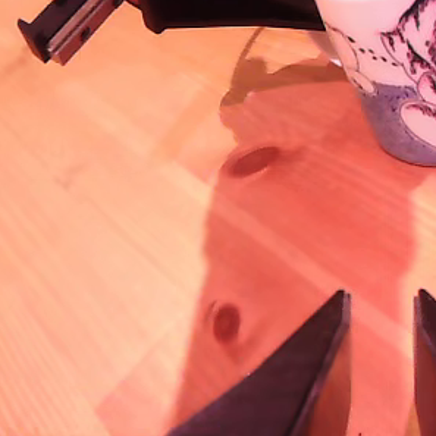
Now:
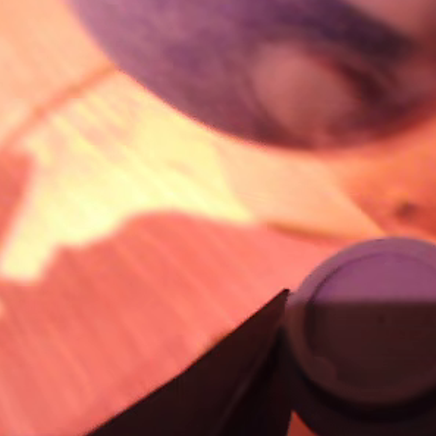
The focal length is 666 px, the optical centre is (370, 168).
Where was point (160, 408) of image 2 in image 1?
on the gripper
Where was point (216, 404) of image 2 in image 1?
on the gripper
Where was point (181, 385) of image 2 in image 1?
on the gripper
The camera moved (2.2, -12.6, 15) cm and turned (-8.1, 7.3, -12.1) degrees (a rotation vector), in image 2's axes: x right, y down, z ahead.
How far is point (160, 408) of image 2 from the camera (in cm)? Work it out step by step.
Match in image 1: it moves with the camera, so can't triangulate
Depth: about 8.7 cm
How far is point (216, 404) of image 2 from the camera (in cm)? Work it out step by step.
Match in image 1: it moves with the camera, so can't triangulate
Depth: about 8.8 cm
